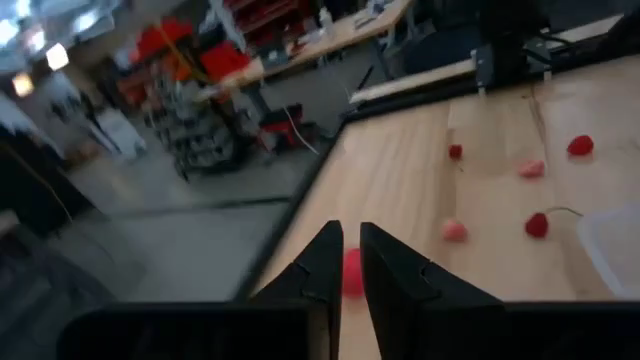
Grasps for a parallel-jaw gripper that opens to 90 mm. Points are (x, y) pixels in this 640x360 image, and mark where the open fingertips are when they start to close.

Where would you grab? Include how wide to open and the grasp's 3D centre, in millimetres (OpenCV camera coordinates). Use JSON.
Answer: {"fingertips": [[428, 239], [483, 225]], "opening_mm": 67, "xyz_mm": [167, 63, 405]}

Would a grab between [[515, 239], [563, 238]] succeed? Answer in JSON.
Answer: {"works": false, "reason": "misses"}

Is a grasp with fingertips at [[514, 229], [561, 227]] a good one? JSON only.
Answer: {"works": true}

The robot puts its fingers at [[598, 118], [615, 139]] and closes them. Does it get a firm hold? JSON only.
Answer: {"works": false, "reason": "misses"}

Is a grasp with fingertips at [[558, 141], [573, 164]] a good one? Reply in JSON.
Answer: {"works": false, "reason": "slips"}

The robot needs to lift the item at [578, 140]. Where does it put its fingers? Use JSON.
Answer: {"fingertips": [[558, 152], [601, 142]]}

